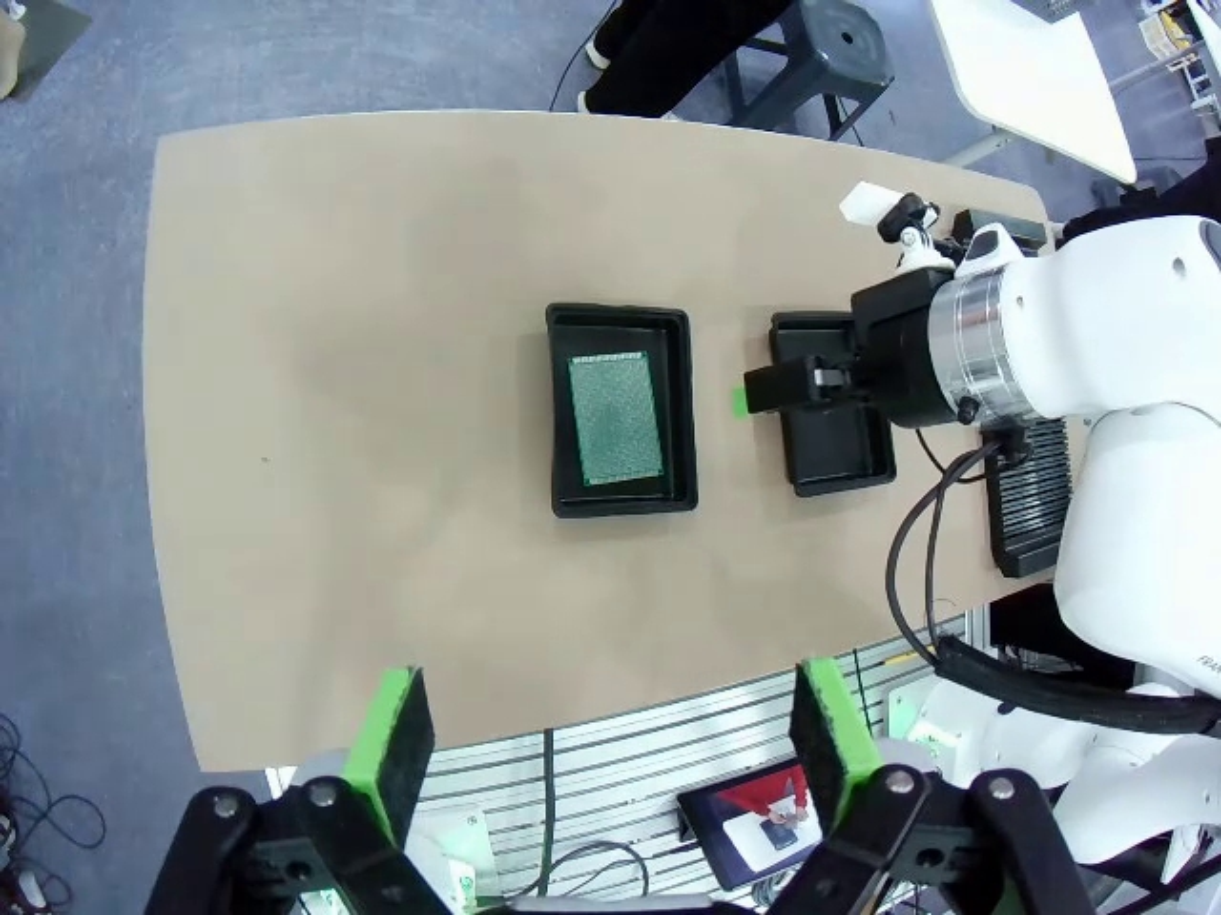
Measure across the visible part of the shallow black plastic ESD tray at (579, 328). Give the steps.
True size ~ 12.8 cm
Edges: (555, 411), (692, 407)
Size in the image = sqrt((692 - 555)**2 + (411 - 407)**2) = 137 px
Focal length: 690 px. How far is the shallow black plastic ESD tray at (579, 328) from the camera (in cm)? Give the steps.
Depth = focal length * true size / size in the image = 690 * 12.8 / 137 = 64.5 cm
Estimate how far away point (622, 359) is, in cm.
64.6
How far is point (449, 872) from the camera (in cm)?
66.7
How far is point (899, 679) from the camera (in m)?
0.910
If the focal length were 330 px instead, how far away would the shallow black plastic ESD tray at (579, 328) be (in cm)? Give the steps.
Depth = focal length * true size / size in the image = 330 * 12.8 / 137 = 30.8 cm
